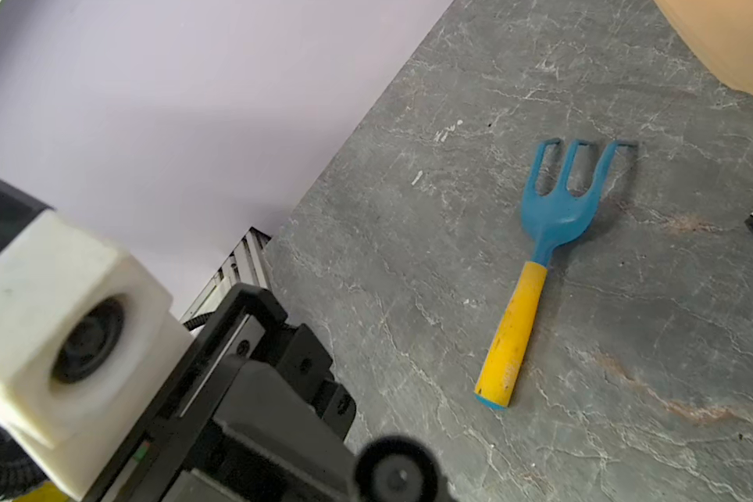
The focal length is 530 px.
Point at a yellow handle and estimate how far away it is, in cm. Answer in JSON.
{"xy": [508, 351], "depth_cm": 37.4}
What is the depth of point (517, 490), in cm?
34.9
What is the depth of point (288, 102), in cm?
67.6
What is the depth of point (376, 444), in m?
0.07
